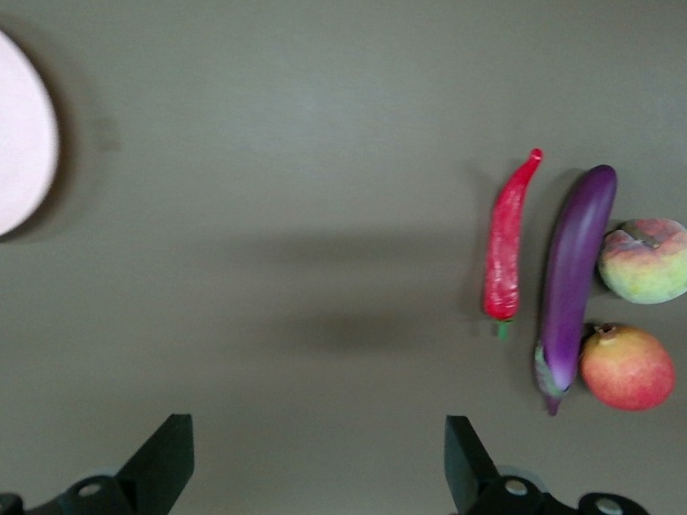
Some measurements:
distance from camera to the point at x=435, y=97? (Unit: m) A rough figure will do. 0.38 m.
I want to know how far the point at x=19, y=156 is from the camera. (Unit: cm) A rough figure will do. 38 cm.
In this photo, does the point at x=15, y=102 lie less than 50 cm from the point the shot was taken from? Yes.
